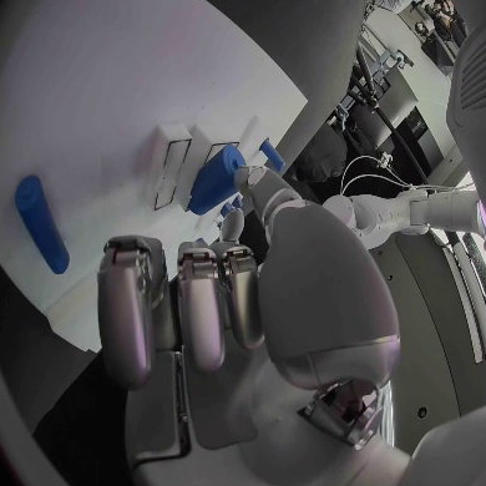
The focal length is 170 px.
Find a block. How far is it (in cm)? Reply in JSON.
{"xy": [216, 180], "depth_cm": 12.9}
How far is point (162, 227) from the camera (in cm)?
16.7
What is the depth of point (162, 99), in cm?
7.4
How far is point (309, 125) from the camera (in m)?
0.477
